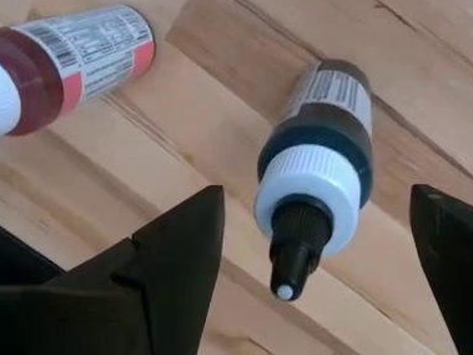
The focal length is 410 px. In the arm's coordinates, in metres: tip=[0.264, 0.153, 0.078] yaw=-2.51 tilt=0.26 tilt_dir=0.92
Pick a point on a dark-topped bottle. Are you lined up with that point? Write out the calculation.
Dark-topped bottle: pixel (317, 165)
Spot straight below the gripper: (322, 201)
Offset right in the image: about -0.002 m
Offset up in the image: about 0.011 m
Image right, in the arm's axes = (cos(yaw), sin(yaw)) = (cos(-2.51), sin(-2.51)) = (-0.807, -0.590)
Image up, in the arm's axes = (-sin(yaw), cos(yaw)) = (0.590, -0.807)
Move = offset right * image right + offset up * image up = -0.002 * (-0.807, -0.590) + 0.011 * (0.590, -0.807) = (0.008, -0.008) m
Target = tip + move = (0.264, 0.153) + (0.008, -0.008) = (0.272, 0.145) m
Length of the move = sqrt(0.008^2 + (-0.008)^2) = 0.011 m
Lined up (within 0.02 m)? 0.011 < 0.02, so yes
